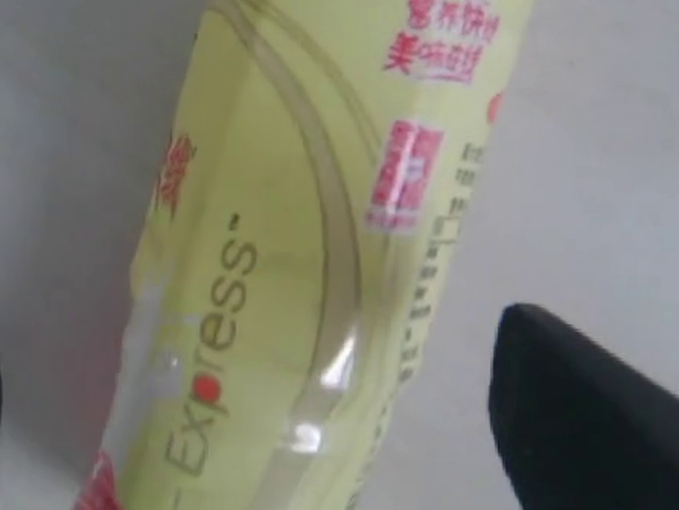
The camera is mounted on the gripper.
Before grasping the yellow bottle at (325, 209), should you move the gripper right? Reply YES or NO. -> YES.
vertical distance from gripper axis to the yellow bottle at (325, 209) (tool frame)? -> Up by 1.7 cm.
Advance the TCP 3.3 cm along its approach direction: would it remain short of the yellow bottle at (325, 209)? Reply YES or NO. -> NO.
